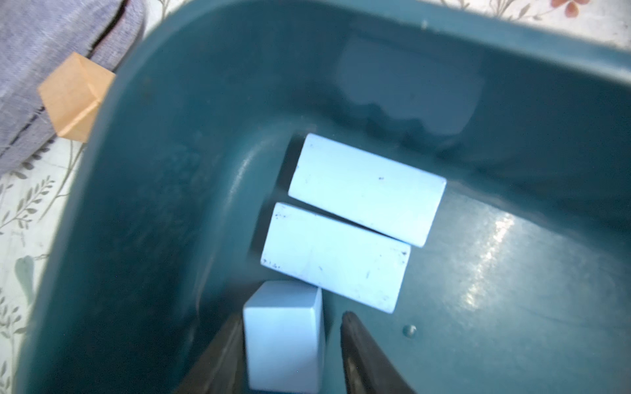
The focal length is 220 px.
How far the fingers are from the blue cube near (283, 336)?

Measured from the fingertips, the blue cube near (283, 336) is 0.8 in away.

